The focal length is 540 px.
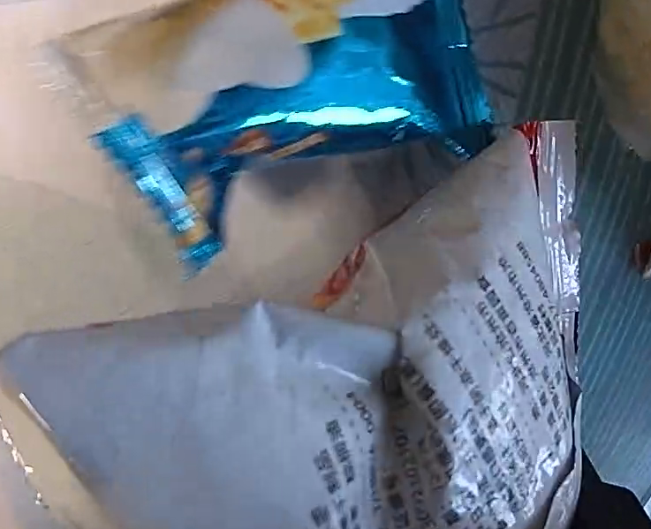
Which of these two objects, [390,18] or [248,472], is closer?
[248,472]

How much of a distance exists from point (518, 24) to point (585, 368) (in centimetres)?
9.8

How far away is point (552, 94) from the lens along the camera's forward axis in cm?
10.7

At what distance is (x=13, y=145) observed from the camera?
0.102 meters

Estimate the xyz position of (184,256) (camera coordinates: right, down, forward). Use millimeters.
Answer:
(-31, -2, 117)

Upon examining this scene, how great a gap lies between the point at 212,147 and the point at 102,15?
0.036 metres

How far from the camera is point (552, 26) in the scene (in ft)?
0.330

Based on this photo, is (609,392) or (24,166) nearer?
(24,166)

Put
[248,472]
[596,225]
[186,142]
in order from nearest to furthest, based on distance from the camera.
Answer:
[248,472], [186,142], [596,225]

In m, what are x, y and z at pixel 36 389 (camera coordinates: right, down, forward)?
(-0.029, 0.012, 0.048)

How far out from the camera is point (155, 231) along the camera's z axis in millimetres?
115

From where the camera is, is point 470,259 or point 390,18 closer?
point 470,259

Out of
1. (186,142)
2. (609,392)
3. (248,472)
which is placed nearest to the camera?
(248,472)

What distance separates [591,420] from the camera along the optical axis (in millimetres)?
154

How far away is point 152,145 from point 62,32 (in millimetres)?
32

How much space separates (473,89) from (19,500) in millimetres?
180

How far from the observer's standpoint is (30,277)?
11.6 cm

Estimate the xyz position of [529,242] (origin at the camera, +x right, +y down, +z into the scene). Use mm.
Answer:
(31, -4, 80)

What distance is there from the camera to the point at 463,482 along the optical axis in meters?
0.070

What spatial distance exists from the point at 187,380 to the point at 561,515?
0.067m

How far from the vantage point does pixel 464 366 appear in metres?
0.072

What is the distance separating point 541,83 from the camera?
0.106 metres

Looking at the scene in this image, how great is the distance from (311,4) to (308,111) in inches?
0.83
